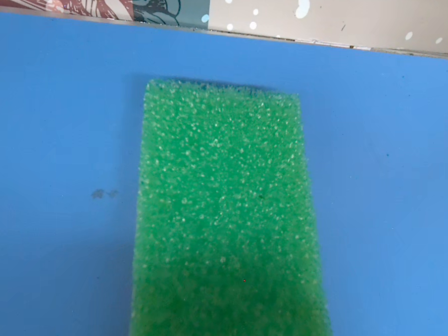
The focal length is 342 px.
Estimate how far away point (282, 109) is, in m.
0.152
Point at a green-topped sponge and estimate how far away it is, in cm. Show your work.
Location: (226, 246)
Opposite edges: (135, 246), (319, 246)
Size in the image = 319 - 135 = 184 px
Actual size: about 6.8 cm
Distance from the camera = focal length * actual size / size in the image = 342 * 6.8 / 184 = 12.6 cm
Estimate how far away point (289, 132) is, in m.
0.148
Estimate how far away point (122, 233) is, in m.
0.137
